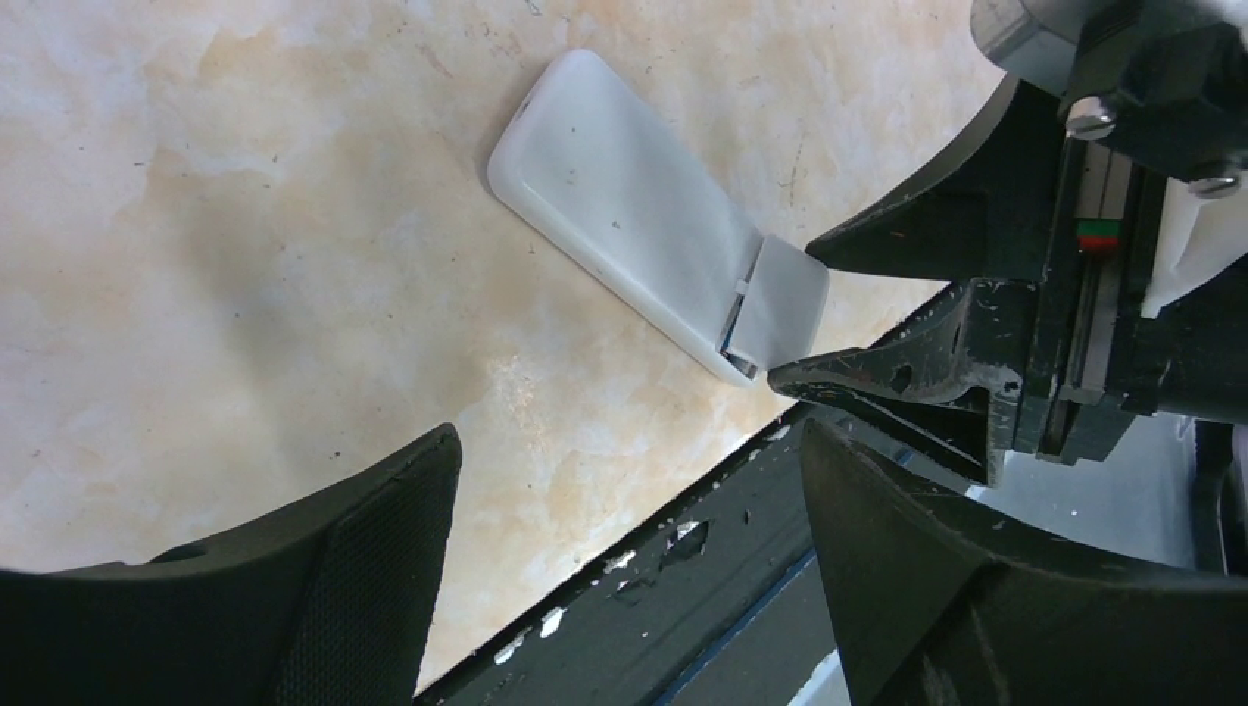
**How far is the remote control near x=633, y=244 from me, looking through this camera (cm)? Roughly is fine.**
Roughly 21 centimetres.

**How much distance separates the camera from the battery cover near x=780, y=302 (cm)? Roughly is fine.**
The camera is 24 centimetres from the battery cover near x=780, y=302.

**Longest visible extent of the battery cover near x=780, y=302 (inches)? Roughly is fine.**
Roughly 2 inches.

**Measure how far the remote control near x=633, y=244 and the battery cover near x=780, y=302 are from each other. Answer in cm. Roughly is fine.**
It's about 7 centimetres.

